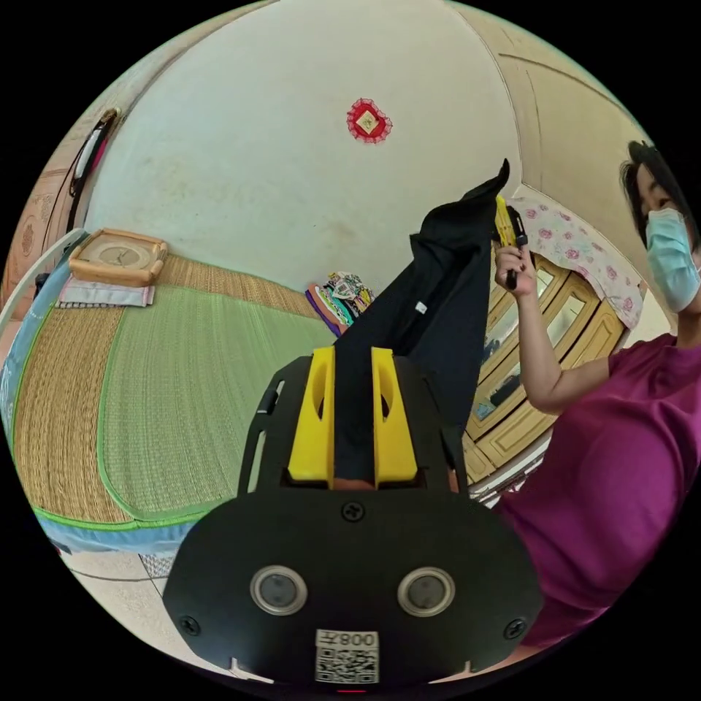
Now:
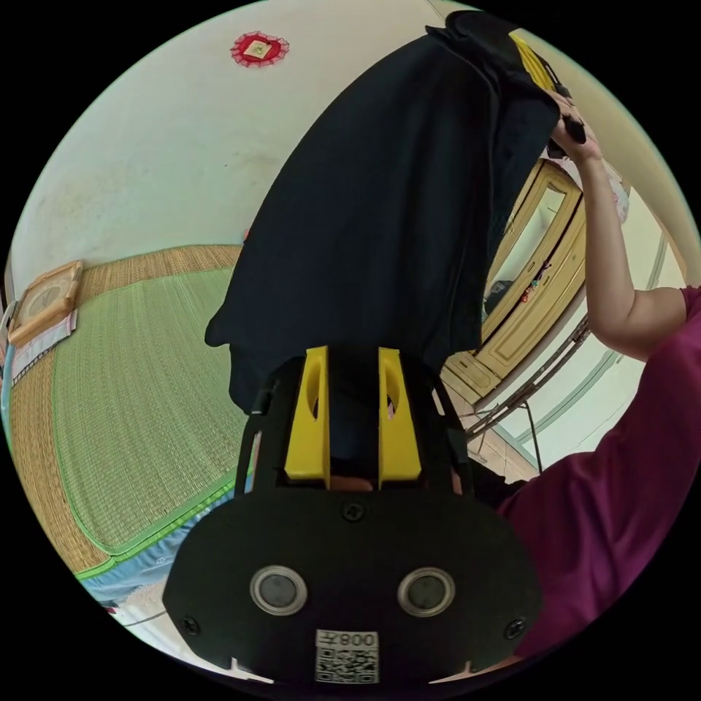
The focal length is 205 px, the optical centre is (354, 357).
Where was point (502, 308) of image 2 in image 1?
[508, 404]
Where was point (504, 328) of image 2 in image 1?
[507, 422]
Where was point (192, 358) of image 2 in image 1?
[261, 382]
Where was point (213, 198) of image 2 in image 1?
[298, 246]
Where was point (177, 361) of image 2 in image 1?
[249, 380]
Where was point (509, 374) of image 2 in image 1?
[504, 464]
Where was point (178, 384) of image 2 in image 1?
[249, 401]
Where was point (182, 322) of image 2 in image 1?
[254, 346]
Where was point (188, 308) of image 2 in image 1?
[259, 336]
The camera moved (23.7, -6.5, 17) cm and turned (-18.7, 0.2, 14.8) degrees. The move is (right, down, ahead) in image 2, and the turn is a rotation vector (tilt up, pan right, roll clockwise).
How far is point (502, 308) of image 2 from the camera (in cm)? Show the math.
Same point in image 1: (508, 404)
Lens distortion: too large to triangulate
Depth by eye ≈ 177.5 cm
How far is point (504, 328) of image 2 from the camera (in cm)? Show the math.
Same point in image 1: (507, 422)
Lens distortion: too large to triangulate
Depth by eye ≈ 181.5 cm
